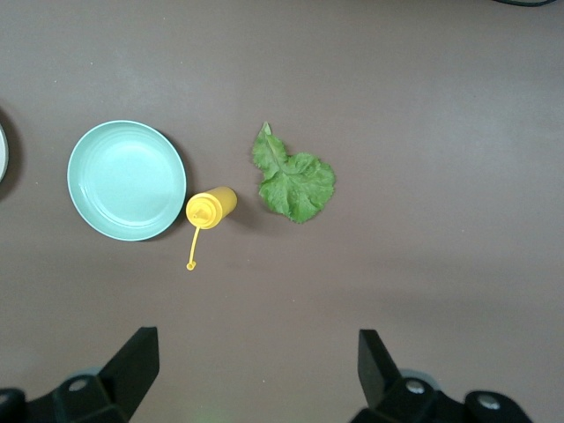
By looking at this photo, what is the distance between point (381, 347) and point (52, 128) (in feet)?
2.12

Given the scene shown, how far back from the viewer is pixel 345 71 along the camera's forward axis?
1.770ft

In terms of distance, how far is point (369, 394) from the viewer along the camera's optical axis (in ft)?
0.42

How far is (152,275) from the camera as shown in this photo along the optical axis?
609 mm

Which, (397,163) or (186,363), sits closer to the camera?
(397,163)

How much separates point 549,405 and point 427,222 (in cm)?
42.0

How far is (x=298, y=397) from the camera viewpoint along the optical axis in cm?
63.9

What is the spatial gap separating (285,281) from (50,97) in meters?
0.50

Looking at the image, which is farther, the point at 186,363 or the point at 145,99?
the point at 186,363

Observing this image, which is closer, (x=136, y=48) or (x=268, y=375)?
(x=136, y=48)

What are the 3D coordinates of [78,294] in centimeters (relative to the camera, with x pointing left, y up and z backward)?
(37.7, -15.0, -62.0)

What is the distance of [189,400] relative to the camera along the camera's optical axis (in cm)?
64.9

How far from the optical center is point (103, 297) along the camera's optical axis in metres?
0.62

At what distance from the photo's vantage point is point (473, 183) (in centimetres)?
56.2

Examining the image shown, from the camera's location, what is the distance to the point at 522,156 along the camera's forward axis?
55.2cm

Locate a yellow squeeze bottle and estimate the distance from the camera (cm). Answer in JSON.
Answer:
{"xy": [211, 208], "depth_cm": 43.1}

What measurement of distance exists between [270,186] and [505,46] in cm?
42.7

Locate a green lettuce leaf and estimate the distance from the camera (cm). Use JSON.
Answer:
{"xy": [294, 181], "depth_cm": 56.0}

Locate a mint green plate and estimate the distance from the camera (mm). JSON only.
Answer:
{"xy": [127, 181], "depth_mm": 577}

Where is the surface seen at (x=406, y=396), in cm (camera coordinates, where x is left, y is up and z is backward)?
(-3.6, -5.4, -9.9)
